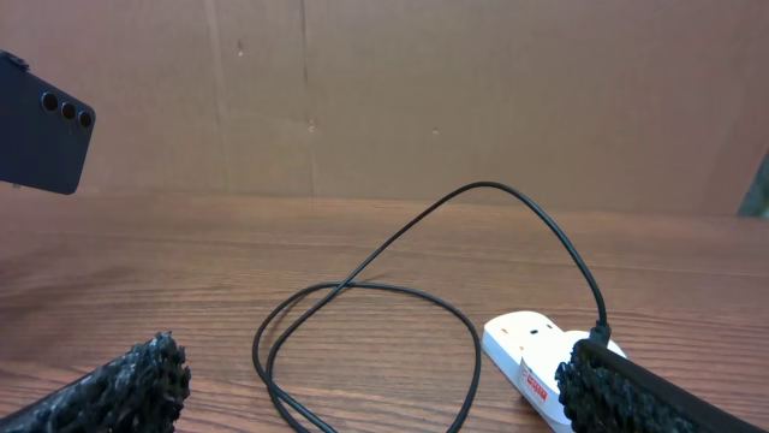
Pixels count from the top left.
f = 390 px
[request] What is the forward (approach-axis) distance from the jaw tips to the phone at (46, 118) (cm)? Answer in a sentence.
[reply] Only counting the approach direction, the phone at (46, 118) is forward of the fingertip plane by 21 cm.
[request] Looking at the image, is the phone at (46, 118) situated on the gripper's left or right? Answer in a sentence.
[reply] To bring the tool in line with the phone at (46, 118), nudge it left.
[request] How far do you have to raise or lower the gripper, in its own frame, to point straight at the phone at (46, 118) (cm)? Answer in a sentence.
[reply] In the gripper's own frame, the phone at (46, 118)'s up/down displacement from the approach line is 2 cm up.
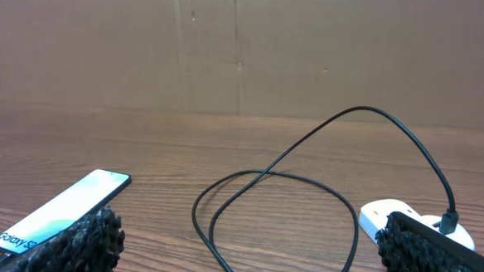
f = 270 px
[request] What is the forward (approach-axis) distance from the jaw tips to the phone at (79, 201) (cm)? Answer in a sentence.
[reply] Only counting the approach direction, the phone at (79, 201) is forward of the fingertip plane by 22 cm.
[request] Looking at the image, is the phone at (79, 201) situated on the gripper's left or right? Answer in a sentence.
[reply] To bring the tool in line with the phone at (79, 201), nudge it left.
